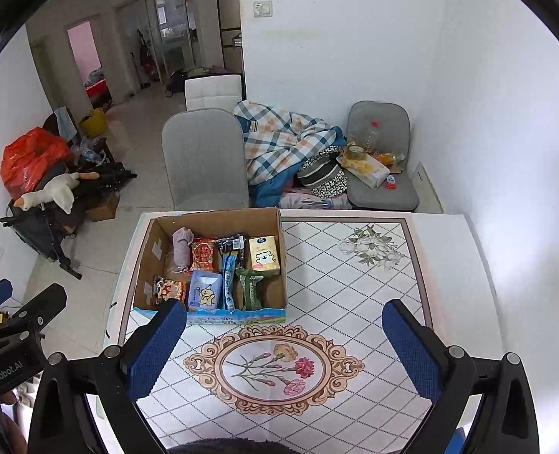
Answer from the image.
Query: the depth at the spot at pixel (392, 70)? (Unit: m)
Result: 0.900 metres
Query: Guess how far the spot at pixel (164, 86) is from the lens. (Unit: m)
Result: 3.413 metres
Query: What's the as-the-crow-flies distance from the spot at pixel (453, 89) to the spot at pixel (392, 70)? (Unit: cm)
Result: 34.5 centimetres
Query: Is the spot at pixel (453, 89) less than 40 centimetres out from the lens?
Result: No
